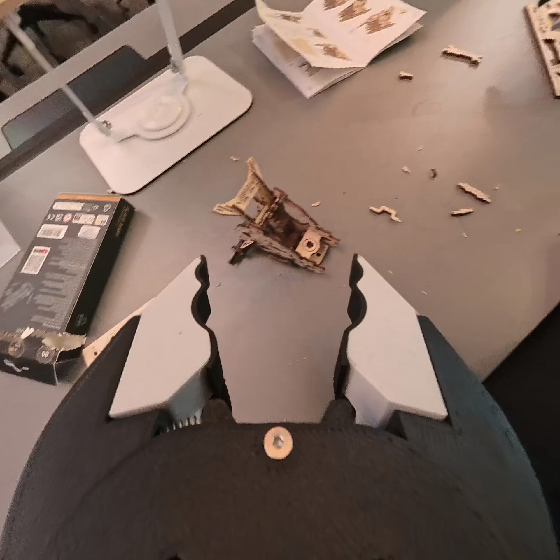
Checking: how far is the spot at (80, 383) from my camera right now? Use millimeters.
approximately 65 mm
Tell me by how much the spot at (12, 214) is farther from the camera than the spot at (176, 262). Use millimeters.
approximately 59 mm
Guess how far the spot at (432, 309) is from the lens. Use millimeters.
approximately 208 mm
What is the distance between the camera and the spot at (200, 89)? Use millimeters.
approximately 340 mm
Looking at this photo, what's the depth of the spot at (274, 310)? Use millimeters.
approximately 228 mm
Can you tell how far the spot at (309, 201) is from the camera? Use millimeters.
approximately 261 mm
